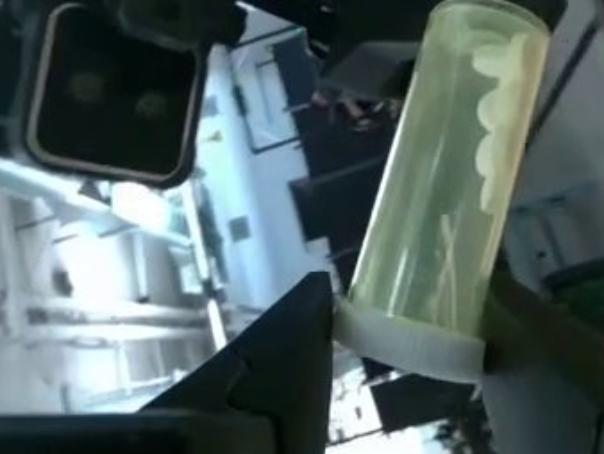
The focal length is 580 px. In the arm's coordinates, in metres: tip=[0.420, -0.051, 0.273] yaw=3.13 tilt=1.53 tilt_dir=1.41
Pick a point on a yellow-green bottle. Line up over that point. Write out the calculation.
Yellow-green bottle: at (456, 167)
Where the gripper would land: right of the picture
Error right in the picture ≈ -0.023 m
Error up in the picture ≈ 0.009 m
Picture right, in the arm's axes = (cos(yaw), sin(yaw)) = (cos(3.13), sin(3.13)) = (-1.000, 0.012)
Picture up, in the arm's axes = (-sin(yaw), cos(yaw)) = (-0.012, -1.000)
Move = error right × picture right + error up × picture up = -0.023 × (-1.000, 0.012) + 0.009 × (-0.012, -1.000) = (0.023, -0.009) m
Target = tip + move = (0.420, -0.051) + (0.023, -0.009) = (0.443, -0.060) m
Distance to move = √(0.023² + (-0.009)²) = 0.025 m
Already lined up (within 0.02 m)? 0.025 ≥ 0.02, so no
